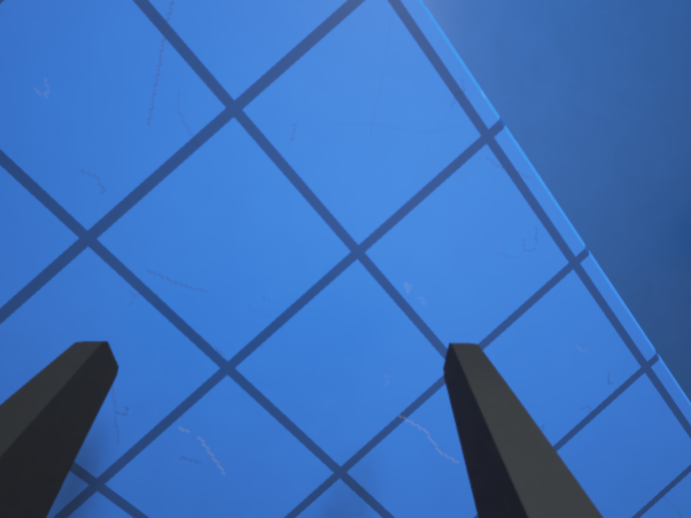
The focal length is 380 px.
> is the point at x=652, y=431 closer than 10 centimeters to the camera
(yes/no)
No.
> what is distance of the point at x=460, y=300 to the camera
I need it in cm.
12.4 centimeters.
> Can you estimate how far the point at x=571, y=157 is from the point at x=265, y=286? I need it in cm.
103.0 centimeters.
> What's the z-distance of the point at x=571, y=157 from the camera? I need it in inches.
36.9 inches.
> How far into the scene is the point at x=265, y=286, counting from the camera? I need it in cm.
11.2 centimeters.
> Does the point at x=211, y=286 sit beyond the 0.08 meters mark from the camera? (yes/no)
Yes.
